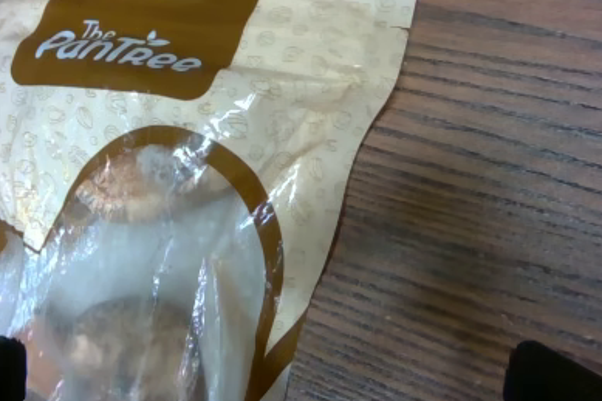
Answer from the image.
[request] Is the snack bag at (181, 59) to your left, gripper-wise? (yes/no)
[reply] Yes.
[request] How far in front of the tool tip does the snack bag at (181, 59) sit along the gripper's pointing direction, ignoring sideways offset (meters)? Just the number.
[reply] 0.072
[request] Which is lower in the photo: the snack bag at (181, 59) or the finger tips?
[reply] The finger tips.
